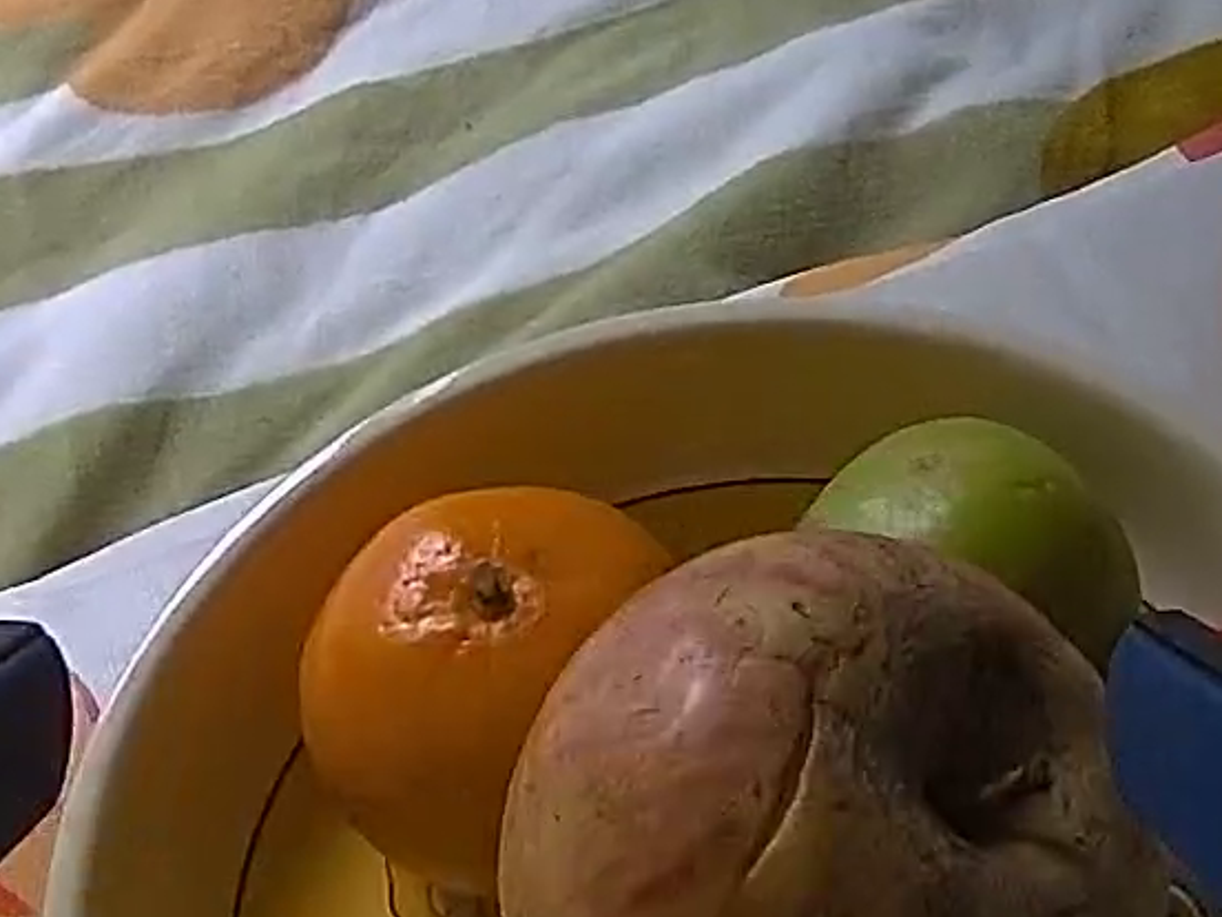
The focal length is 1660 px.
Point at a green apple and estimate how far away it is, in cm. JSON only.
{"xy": [966, 488], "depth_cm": 22.5}
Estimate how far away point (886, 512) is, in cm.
22.6
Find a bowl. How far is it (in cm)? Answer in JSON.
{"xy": [215, 909], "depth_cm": 23.6}
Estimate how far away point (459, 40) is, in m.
0.691
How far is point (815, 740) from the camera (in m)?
0.150
